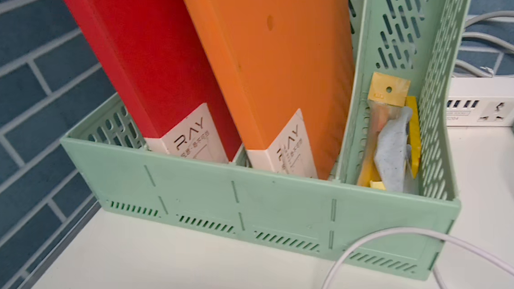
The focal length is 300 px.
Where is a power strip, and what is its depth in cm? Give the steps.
Location: (485, 101)
Edge pixels: (509, 77), (509, 125)
Apparent size = 125 - 77 = 48 px
Real size ≈ 5.8 cm
Distance = focal length * real size / apparent size = 300 * 5.8 / 48 = 36.2 cm
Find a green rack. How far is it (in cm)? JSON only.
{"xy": [307, 216], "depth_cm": 24.2}
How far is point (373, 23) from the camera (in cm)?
38.1
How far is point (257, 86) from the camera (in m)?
0.211
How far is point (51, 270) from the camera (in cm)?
27.3
